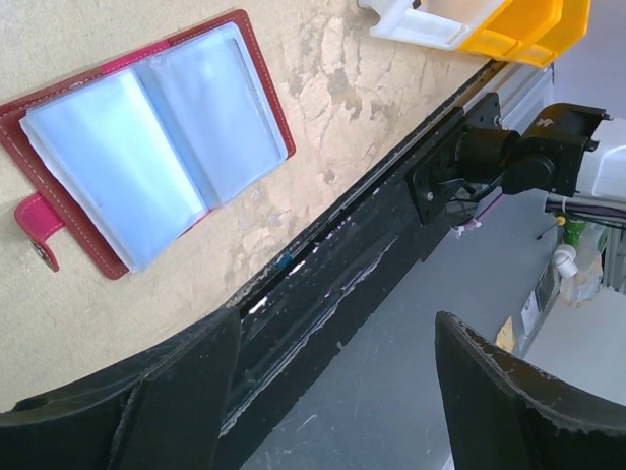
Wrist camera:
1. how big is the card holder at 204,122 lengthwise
17.1 cm
